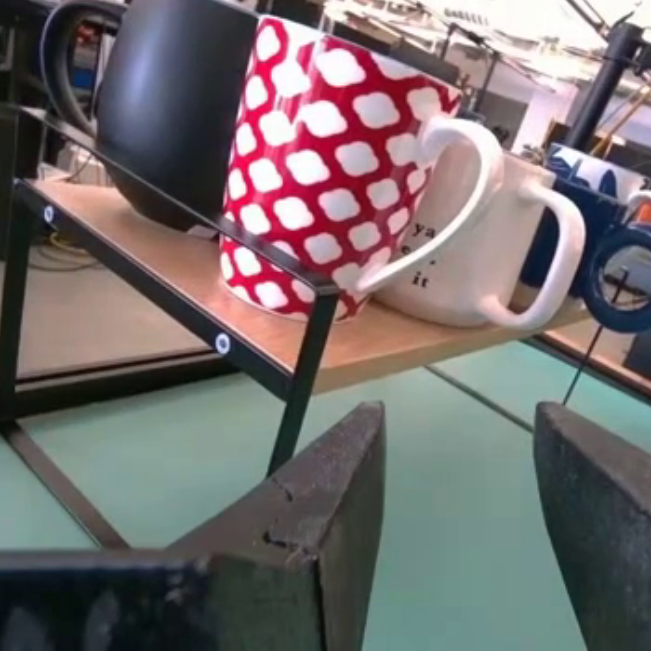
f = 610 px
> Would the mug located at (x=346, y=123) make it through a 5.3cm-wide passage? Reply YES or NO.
NO
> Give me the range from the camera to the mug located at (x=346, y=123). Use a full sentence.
The distance from the camera to the mug located at (x=346, y=123) is 20.9cm.
